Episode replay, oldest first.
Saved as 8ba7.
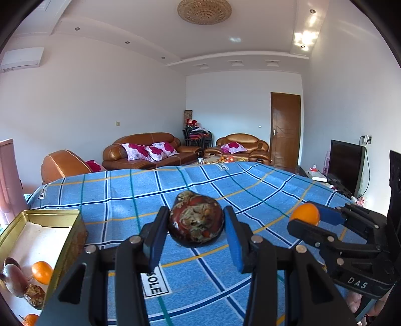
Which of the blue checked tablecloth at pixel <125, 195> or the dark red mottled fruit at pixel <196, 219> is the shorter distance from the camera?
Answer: The dark red mottled fruit
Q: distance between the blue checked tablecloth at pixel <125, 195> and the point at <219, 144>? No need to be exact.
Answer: 3.71 meters
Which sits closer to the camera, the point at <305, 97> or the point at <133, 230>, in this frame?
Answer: The point at <133, 230>
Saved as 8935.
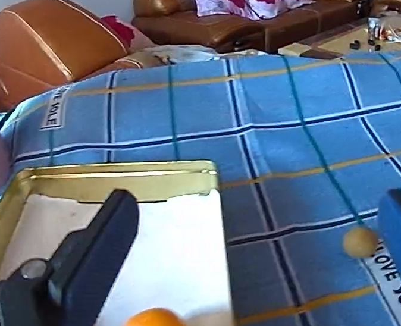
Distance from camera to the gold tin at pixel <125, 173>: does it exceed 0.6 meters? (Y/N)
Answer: N
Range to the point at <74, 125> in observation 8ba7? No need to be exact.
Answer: 1.79 meters
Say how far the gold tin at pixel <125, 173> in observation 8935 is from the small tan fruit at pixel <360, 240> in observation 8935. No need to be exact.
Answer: 0.21 meters
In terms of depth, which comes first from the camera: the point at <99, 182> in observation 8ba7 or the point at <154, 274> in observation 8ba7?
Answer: The point at <154, 274> in observation 8ba7
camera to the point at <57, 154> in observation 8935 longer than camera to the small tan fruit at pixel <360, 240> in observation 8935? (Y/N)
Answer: Y
